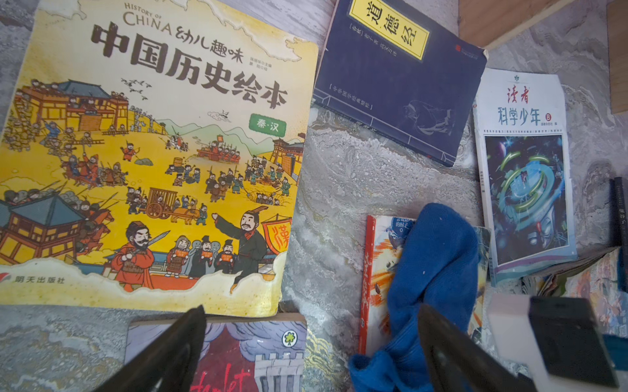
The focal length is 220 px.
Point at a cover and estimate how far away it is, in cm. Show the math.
Location: (520, 117)
Edge pixels: (515, 72), (533, 271)
Size in the image = sqrt((533 - 515)^2 + (271 - 72)^2) = 200 px
True size ≈ 26.1 cm
Distance = focal length * true size / size in the image = 220 * 26.1 / 200 = 28.7 cm
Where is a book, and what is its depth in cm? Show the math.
Location: (400, 72)
Edge pixels: (372, 128), (427, 16)
Size in the image = sqrt((427 - 372)^2 + (128 - 16)^2) = 125 px
True size ≈ 13.4 cm
Distance = focal length * true size / size in the image = 220 * 13.4 / 125 = 23.6 cm
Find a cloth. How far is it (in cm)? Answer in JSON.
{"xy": [435, 279], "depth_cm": 21.7}
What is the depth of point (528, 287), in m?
0.296
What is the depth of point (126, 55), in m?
0.160
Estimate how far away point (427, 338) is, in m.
0.088
